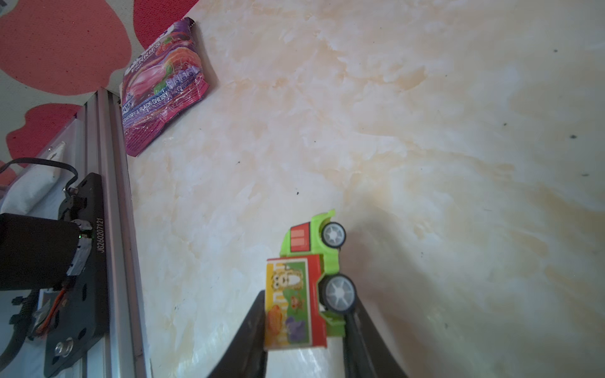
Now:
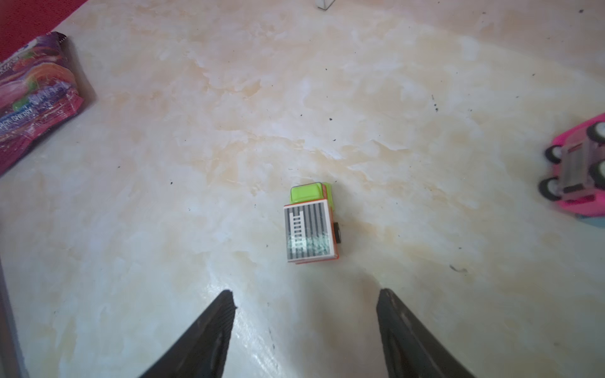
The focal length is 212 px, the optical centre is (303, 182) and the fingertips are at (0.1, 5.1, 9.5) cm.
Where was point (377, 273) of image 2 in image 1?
out of view
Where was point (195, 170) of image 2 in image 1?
[327, 182]
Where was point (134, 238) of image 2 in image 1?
[253, 250]
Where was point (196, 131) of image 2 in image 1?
[329, 131]
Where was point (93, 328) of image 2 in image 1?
[209, 343]
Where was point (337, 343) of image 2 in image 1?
out of view
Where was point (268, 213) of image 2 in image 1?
[446, 273]
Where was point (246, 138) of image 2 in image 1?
[403, 149]
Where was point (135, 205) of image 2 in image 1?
[256, 211]
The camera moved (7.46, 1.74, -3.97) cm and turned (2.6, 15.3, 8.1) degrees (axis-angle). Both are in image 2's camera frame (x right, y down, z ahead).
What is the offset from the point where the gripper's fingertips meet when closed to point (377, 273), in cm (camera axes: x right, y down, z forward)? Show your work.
In image 1: out of view, so can't triangulate
Depth: about 13.4 cm
Right of the camera: about 4.7 cm
Down from the camera: about 5.4 cm
From the fingertips = (right, down, depth) - fingertips = (4.7, 5.4, 13.4) - (0.1, 5.1, 9.5) = (4.6, 0.3, 3.9) cm
Between the fingers? no
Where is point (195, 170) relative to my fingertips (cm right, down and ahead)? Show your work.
In image 1: (327, 182)
Lens distortion: small
Without the rotation = (327, 182) rotated by (-2.6, -15.3, -8.1) degrees = (271, 192)
Shift in x = 271 - 195 = 76 px
Pixels from centre = 271 - 303 = -32 px
Depth = (focal length * move right - pixels from centre * move ahead) / shift = (212 * 7.46 - (-32) * (-3.97)) / 76 = (1581.52 - 127.04) / 76 = 1454.48 / 76 = 19.1 cm
Right of the camera = (x - centre x) * depth / focal length = (195 - 303) * 19.1 / 212 = -9.7 cm
Down from the camera = (y - centre y) * depth / focal length = (170 - 182) * 19.1 / 212 = -1.1 cm
From the fingertips = (right, down, depth) - fingertips = (-9.7, -1.1, 19.1) - (0.1, 5.1, 9.5) = (-9.8, -6.2, 9.6) cm
Between the fingers? no
